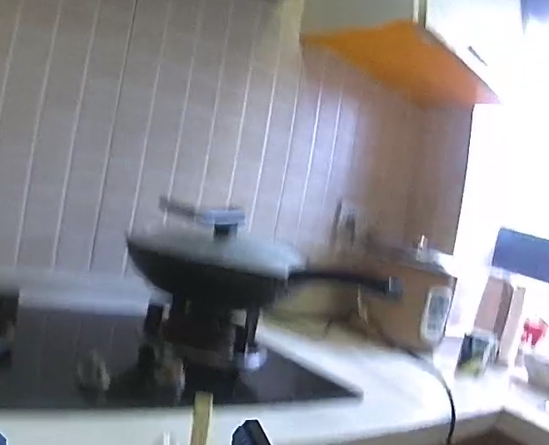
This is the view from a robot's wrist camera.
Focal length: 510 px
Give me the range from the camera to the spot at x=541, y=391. 112.1cm
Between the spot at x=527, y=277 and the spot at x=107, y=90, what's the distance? 132.3cm
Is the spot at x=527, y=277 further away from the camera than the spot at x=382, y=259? yes
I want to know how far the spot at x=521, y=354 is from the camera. 129.6cm
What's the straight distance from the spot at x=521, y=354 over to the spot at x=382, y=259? 51.1cm
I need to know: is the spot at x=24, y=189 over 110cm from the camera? no
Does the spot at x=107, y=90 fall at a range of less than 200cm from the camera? yes
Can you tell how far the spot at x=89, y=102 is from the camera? 91.7cm
